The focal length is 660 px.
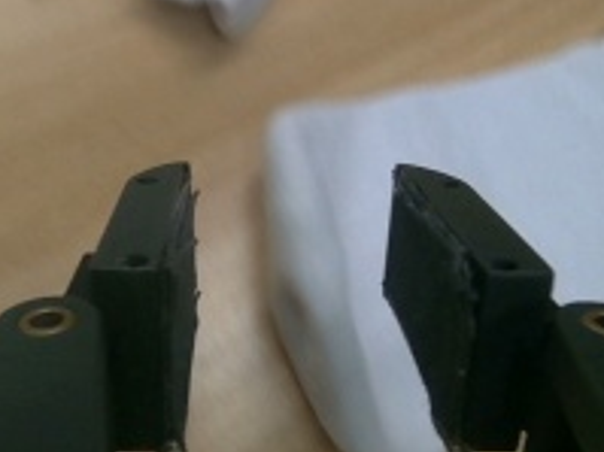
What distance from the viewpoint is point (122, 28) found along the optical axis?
175 millimetres

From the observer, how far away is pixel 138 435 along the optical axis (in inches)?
3.13

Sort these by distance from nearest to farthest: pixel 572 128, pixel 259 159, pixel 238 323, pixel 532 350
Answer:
pixel 532 350 → pixel 238 323 → pixel 259 159 → pixel 572 128

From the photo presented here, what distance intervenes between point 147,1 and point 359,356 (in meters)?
0.113

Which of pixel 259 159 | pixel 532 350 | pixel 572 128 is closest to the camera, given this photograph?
pixel 532 350

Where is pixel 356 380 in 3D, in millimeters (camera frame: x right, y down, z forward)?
(11, 33, 140)

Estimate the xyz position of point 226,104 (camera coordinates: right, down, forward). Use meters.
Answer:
(-0.020, -0.031, 0.169)

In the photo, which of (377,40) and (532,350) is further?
(377,40)

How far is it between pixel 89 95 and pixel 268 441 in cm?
9.4

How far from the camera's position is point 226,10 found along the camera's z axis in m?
0.165

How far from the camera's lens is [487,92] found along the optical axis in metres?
0.186

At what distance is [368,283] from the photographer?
0.492 ft

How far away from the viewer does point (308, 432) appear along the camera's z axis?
5.23 inches

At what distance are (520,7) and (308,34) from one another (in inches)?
2.75

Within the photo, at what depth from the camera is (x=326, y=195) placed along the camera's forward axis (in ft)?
0.503

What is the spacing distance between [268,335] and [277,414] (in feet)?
0.055

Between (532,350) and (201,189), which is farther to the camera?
(201,189)

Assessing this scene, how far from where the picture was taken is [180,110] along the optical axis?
165mm

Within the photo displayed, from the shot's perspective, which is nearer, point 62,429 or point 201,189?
point 62,429

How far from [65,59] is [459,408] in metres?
0.133

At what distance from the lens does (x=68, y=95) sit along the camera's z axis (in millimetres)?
161

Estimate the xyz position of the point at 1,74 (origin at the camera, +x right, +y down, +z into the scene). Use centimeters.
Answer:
(-7.5, -3.8, 16.0)
